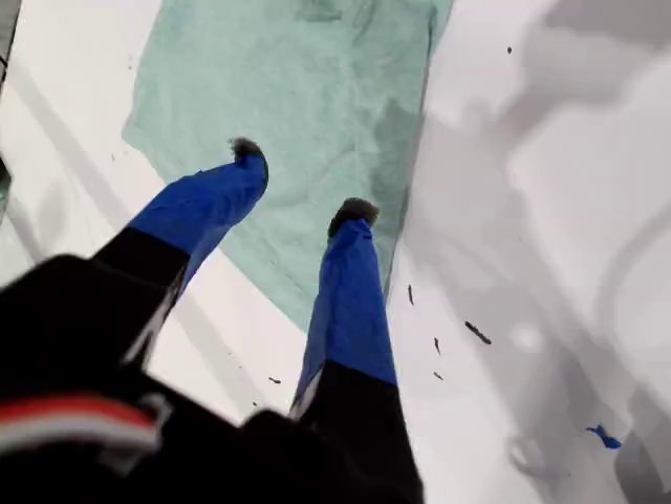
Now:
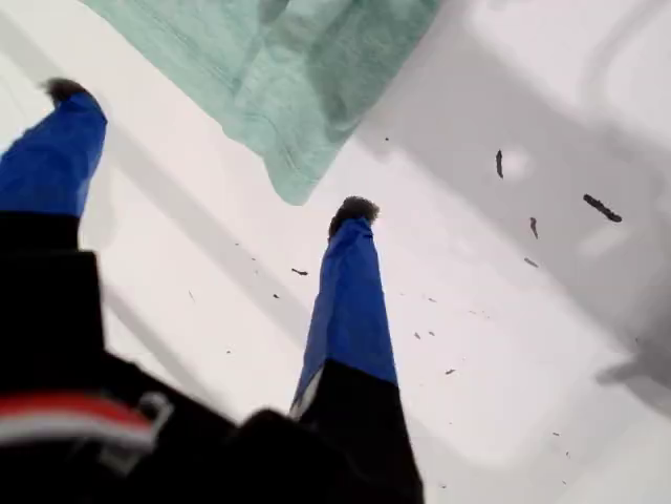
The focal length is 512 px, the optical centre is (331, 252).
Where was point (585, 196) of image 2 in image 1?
[466, 323]
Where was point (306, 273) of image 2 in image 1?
[280, 381]
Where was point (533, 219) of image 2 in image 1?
[436, 340]
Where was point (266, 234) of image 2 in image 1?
[254, 347]
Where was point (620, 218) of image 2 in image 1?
[490, 342]
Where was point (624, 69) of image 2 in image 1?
[480, 239]
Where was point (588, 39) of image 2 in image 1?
[458, 219]
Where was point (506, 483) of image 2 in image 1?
out of view
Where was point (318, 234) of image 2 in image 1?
[291, 347]
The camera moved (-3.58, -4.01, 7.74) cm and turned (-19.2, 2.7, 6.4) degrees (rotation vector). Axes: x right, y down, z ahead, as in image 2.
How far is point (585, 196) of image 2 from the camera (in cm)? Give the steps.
In image 1: (466, 323)
Lens distortion: small
Without the rotation = (466, 323) rotated by (19.2, -2.7, -6.4) degrees = (440, 136)
Shift in x = 440 − 585 = -145 px
Pixels from centre = 440 − 331 = 109 px
Depth = (focal length × move right − pixels from centre × move ahead) ÷ shift = (512 × (-3.58) − 109 × 7.74) ÷ (-145) = (-1832.96 − 843.66) ÷ (-145) = -2676.62 ÷ (-145) = 18.5 cm
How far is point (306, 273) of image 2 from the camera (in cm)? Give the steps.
In image 1: (280, 381)
Lens distortion: small
Without the rotation = (280, 381) rotated by (19.2, -2.7, -6.4) degrees = (262, 213)
Shift in y = 213 − 273 = -60 px
Pixels from centre = 213 − 252 = -39 px
Depth = (focal length × move down − pixels from centre × move ahead) ÷ shift = (512 × (-4.01) − (-39) × 7.74) ÷ (-60) = (-2053.12 − (-301.86)) ÷ (-60) = -1751.26 ÷ (-60) = 29.2 cm
